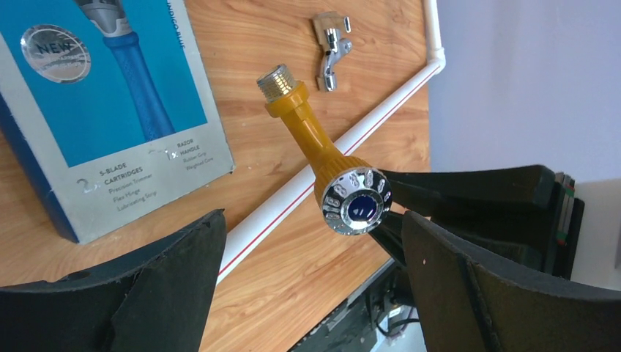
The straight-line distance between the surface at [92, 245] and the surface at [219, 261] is 11.5 centimetres.
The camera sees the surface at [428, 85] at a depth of 76.1 centimetres.
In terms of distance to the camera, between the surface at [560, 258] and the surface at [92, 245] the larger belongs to the surface at [92, 245].
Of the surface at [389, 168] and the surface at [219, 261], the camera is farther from the surface at [389, 168].
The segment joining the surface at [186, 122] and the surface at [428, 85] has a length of 68.2 centimetres.
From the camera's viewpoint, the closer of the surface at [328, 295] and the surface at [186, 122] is the surface at [186, 122].
